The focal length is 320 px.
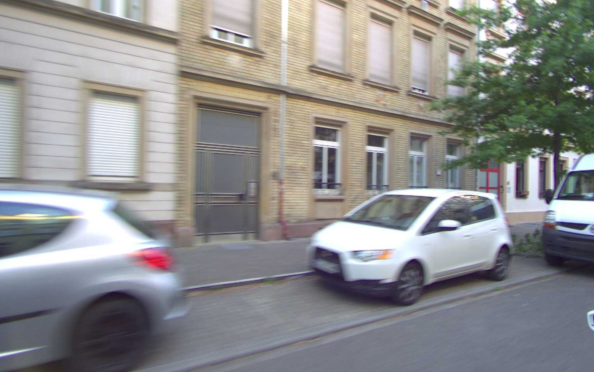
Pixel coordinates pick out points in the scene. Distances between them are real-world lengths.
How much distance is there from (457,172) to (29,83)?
13.9 meters

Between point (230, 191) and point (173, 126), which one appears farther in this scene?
point (230, 191)

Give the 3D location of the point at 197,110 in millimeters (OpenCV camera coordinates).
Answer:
(-2437, -1769, 7749)

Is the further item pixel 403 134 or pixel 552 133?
pixel 403 134

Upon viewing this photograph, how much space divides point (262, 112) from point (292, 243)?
343 centimetres

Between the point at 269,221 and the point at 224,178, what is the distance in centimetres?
162

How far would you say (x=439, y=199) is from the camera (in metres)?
4.90

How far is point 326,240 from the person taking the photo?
4597 mm

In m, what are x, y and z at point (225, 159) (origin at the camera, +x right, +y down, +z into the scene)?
(-1.85, -0.67, 8.17)

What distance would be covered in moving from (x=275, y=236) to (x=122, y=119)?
450cm

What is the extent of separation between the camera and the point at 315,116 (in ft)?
30.7

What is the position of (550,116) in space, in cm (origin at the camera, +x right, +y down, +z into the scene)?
(628, -165, 790)

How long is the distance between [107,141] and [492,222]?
25.4 feet

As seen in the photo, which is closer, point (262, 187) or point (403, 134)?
point (262, 187)

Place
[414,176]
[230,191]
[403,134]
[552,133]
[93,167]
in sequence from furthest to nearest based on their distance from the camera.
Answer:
1. [414,176]
2. [403,134]
3. [552,133]
4. [230,191]
5. [93,167]

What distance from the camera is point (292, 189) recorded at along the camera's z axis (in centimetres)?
900

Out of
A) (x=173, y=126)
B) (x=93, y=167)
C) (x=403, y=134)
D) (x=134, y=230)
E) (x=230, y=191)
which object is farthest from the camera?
(x=403, y=134)

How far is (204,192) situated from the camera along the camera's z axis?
309 inches

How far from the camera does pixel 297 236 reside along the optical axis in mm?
8971

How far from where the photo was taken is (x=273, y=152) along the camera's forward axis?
8.58 m

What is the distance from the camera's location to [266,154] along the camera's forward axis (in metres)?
8.49

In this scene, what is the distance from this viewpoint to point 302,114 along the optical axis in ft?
30.0

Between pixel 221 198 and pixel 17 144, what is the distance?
408cm
